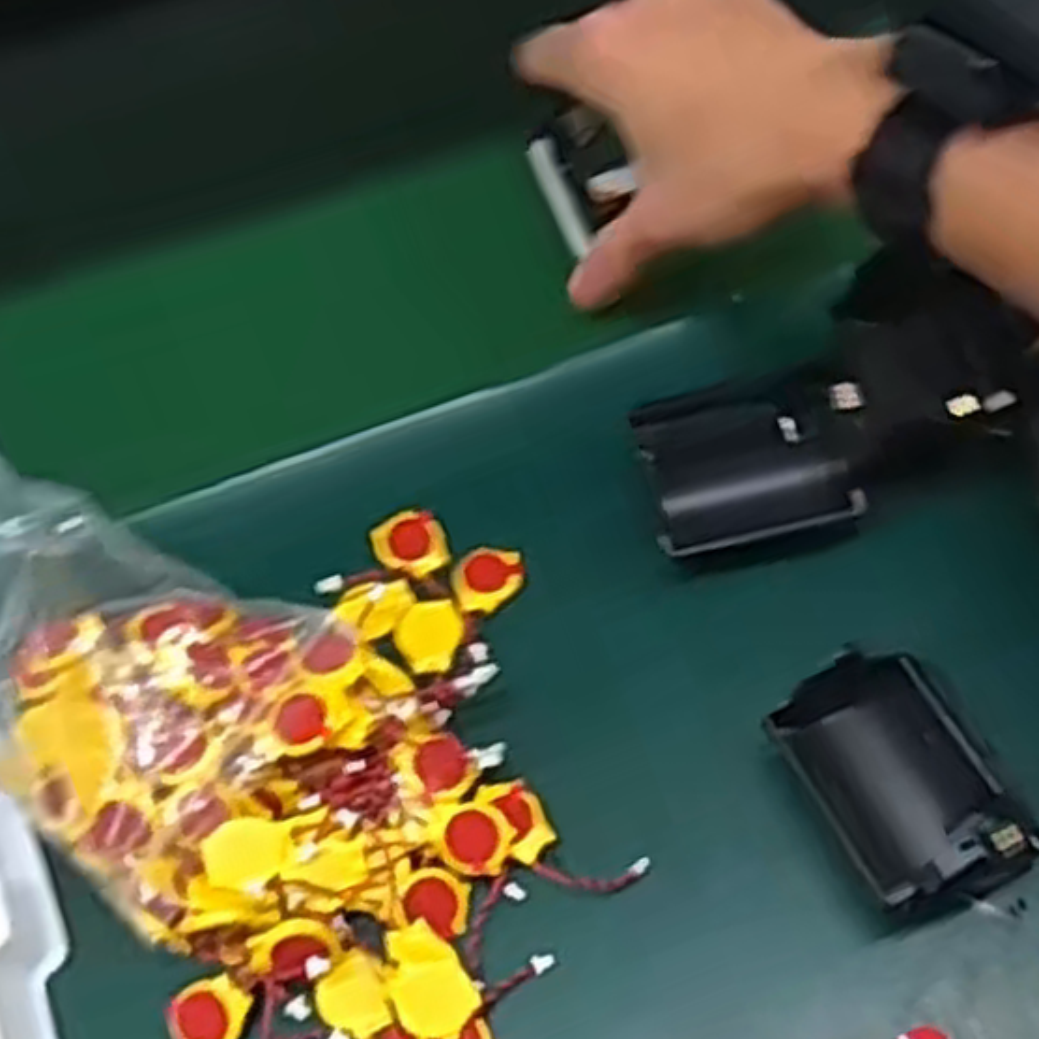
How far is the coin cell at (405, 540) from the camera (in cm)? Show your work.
Edge pixels: (370, 545), (449, 545)
Actual size ≈ 2.6 cm
Size in the image = 449 - 370 = 79 px
Focal length ≈ 1330 px
Distance = focal length × actual size / size in the image = 1330 × 2.6 / 79 = 43.8 cm
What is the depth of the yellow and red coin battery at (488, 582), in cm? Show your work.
Edge pixels: (450, 582), (526, 582)
Actual size ≈ 2.4 cm
Size in the image = 526 - 450 = 76 px
Distance = focal length × actual size / size in the image = 1330 × 2.4 / 76 = 42.0 cm
